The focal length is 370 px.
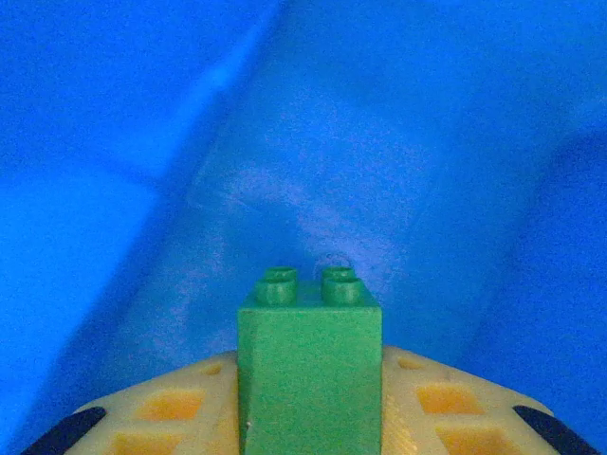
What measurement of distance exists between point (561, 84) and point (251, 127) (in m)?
0.123

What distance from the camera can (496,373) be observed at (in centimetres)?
13.0

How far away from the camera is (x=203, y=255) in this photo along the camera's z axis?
0.138 meters

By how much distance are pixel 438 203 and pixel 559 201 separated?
0.046 meters

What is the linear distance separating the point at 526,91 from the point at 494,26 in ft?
0.105

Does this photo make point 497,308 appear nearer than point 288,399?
No

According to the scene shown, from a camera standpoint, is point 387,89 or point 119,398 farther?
point 387,89

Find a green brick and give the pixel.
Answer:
(308, 371)

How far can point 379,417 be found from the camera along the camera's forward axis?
7.4cm

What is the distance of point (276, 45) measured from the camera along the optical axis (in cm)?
14.1

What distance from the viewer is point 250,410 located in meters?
0.075

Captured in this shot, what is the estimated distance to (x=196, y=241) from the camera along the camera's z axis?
0.138 meters

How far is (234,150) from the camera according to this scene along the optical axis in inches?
5.48

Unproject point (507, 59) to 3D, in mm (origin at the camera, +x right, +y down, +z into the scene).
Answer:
(82, -68, 148)

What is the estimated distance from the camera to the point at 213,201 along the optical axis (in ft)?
0.454

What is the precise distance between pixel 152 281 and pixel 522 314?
0.135m

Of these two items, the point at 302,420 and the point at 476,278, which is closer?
the point at 302,420

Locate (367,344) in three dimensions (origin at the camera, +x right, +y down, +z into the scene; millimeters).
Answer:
(13, 24, 76)
